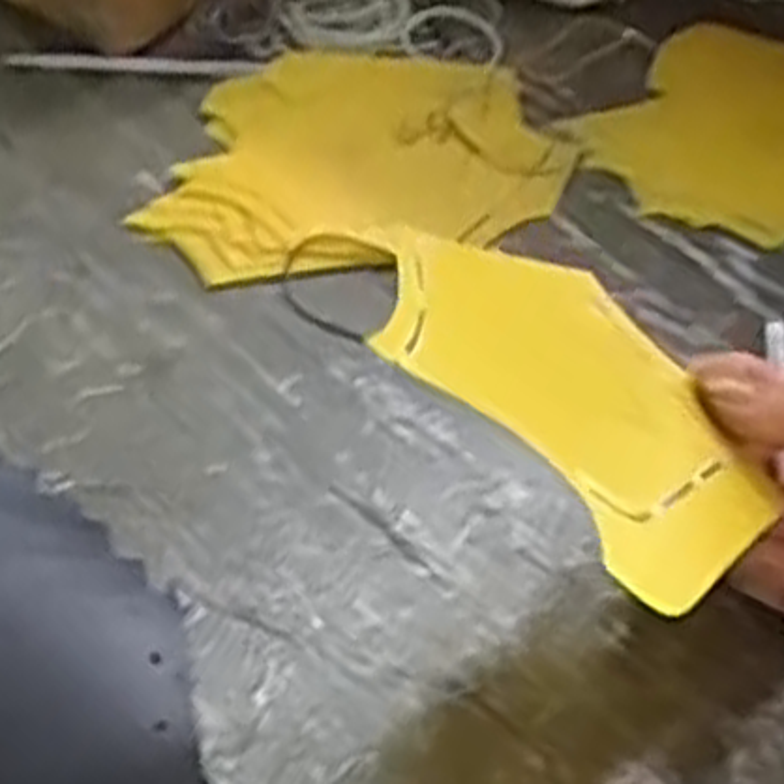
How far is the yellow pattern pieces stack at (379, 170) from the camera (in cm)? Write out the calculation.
Edges: (122, 222), (577, 152)
Real size ≈ 18.0 cm
Size in pixels = √((577 - 122)² + (222 - 152)²) = 460 px
Focal length ≈ 1430 px
Distance = focal length × real size / size in pixels = 1430 × 18.0 / 460 = 56.0 cm
